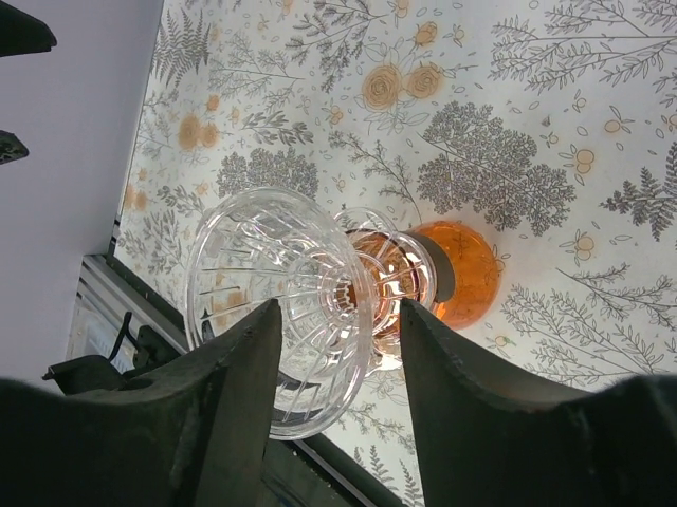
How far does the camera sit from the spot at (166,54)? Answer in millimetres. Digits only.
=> 550
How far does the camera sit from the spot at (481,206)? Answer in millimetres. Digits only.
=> 324
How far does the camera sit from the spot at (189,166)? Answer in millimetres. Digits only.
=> 529
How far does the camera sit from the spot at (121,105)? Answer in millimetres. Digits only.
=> 645
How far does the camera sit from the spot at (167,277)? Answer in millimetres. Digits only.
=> 565
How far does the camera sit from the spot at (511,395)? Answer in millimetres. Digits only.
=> 65
